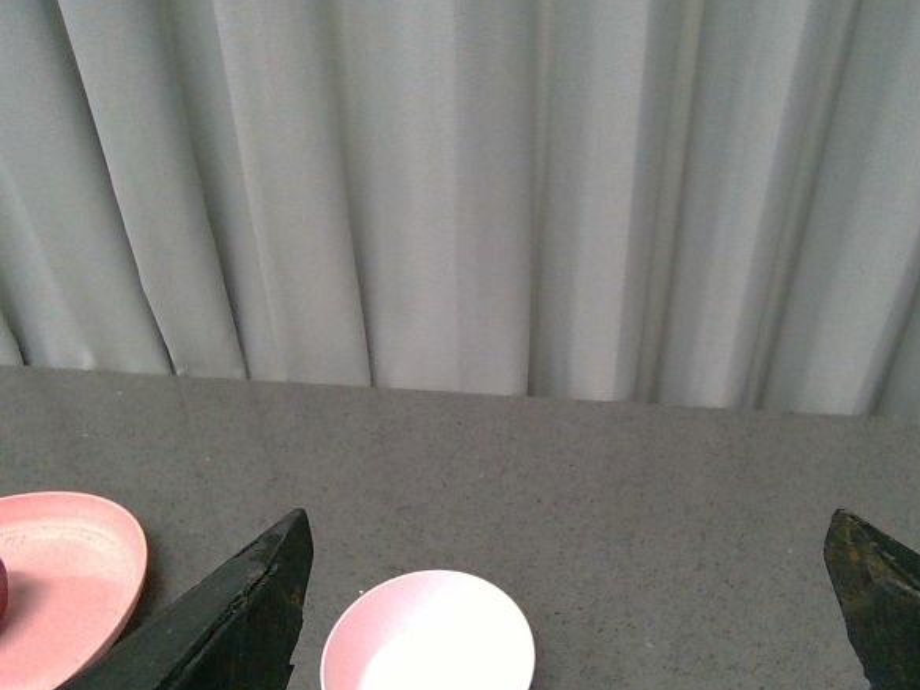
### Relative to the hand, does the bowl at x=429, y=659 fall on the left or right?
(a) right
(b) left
(b)

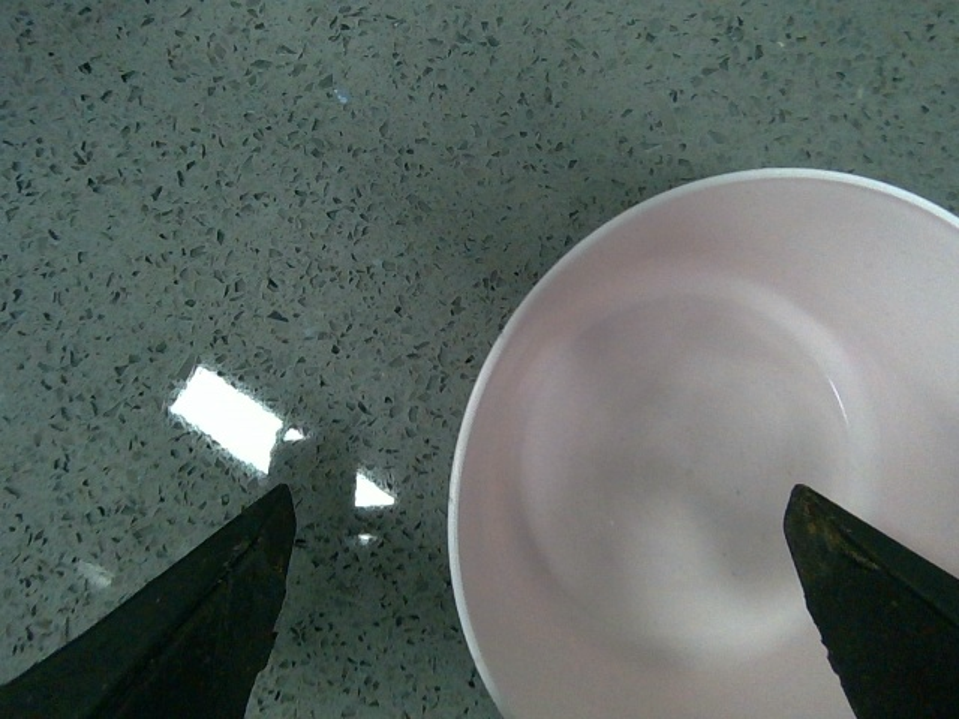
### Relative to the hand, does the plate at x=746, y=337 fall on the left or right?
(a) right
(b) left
(a)

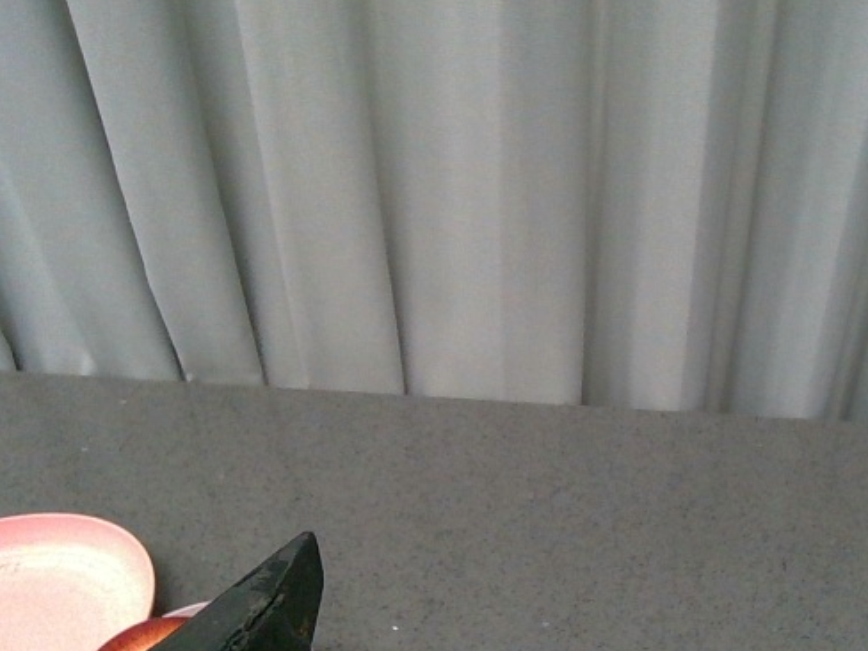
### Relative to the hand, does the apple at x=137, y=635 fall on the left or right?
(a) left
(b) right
(a)

